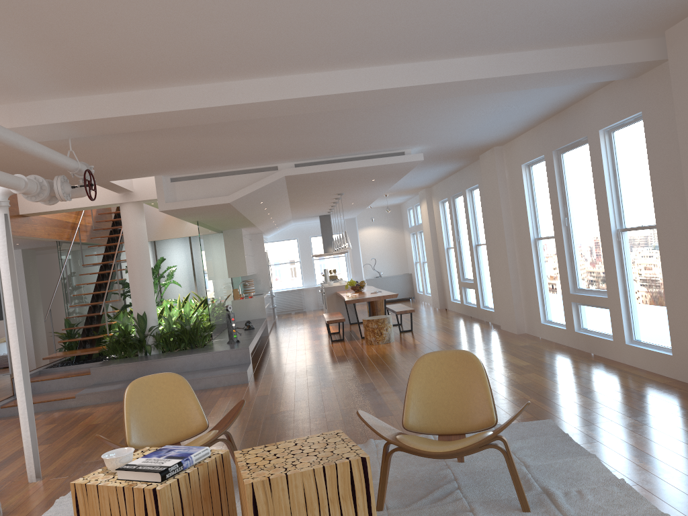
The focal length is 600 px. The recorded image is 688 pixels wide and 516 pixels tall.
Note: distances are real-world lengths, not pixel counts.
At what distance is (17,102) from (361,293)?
7555 millimetres

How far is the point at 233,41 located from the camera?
365cm

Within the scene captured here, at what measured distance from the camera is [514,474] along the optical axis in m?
3.05

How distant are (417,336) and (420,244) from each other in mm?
6056

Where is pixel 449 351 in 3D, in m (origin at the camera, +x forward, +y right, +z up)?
(3.76, 0.66, -0.59)

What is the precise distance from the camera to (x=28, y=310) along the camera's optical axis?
11517 mm

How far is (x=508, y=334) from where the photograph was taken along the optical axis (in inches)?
338

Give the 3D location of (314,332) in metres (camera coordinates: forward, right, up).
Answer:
(11.79, -0.58, -1.48)

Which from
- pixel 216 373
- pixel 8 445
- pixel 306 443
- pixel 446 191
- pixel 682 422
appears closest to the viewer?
pixel 306 443

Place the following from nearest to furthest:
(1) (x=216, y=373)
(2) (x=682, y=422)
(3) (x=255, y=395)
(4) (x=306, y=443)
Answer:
(4) (x=306, y=443), (2) (x=682, y=422), (3) (x=255, y=395), (1) (x=216, y=373)

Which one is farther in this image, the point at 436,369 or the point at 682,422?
the point at 682,422

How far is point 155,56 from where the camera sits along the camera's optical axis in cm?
373

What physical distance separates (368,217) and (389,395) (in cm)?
1151

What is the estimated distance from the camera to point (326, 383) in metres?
6.78

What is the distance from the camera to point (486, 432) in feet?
10.2

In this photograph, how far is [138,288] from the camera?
853 centimetres

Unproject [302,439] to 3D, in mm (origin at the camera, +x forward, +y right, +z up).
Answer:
(2998, -211, -911)

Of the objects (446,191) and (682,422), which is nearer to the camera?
(682,422)

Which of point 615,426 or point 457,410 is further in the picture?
point 615,426

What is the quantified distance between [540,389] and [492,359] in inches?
64.3

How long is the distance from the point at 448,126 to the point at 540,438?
375 centimetres

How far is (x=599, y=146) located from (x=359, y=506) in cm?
467

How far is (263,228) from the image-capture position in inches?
529
